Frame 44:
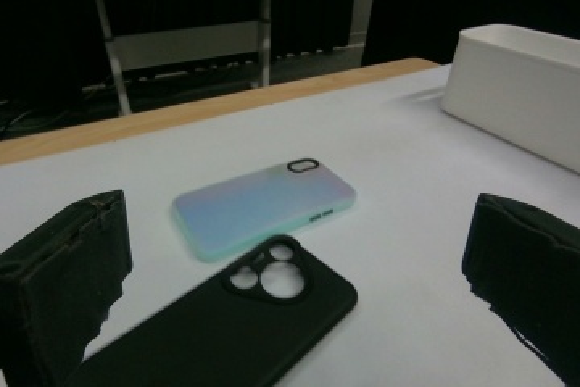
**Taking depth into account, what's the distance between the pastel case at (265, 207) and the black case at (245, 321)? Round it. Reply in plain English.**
The pastel case at (265, 207) and the black case at (245, 321) sit about 10 centimetres from each other.

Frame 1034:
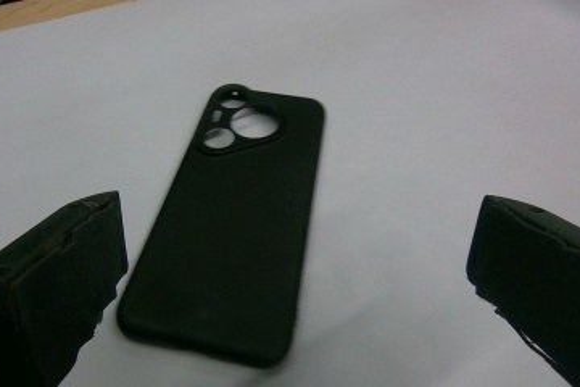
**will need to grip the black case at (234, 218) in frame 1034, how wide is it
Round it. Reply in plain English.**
The span of the black case at (234, 218) in frame 1034 from edge to edge is 8 centimetres.

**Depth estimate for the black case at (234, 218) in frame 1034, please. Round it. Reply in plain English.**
Along the camera's viewing axis, the black case at (234, 218) in frame 1034 is 18 centimetres out.

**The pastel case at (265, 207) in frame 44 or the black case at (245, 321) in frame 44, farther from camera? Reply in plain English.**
Comparing the pastel case at (265, 207) in frame 44 with the black case at (245, 321) in frame 44, the object at greater depth is the pastel case.

